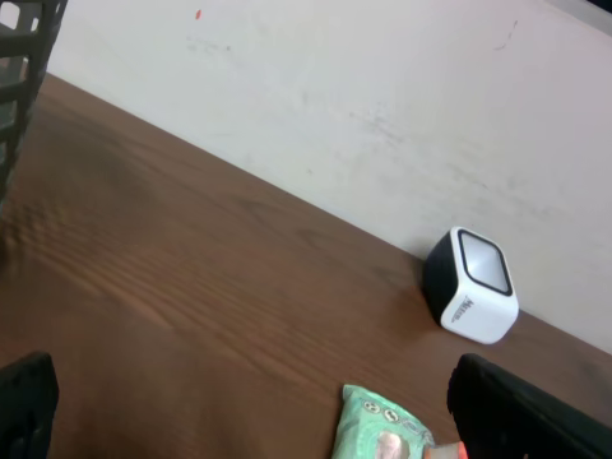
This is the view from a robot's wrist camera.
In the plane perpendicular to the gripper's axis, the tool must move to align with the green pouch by 9 cm to the right and 18 cm down.
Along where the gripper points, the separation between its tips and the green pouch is 12 cm.
